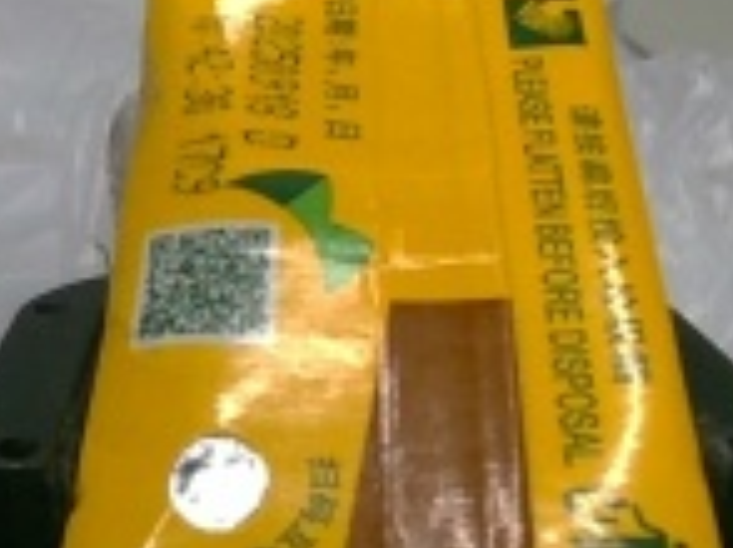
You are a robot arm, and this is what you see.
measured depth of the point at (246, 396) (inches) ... 2.8
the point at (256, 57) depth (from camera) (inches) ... 3.4
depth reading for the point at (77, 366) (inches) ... 3.1
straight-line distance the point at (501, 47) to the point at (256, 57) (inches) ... 0.8
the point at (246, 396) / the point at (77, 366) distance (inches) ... 0.7
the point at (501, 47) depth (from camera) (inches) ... 3.5
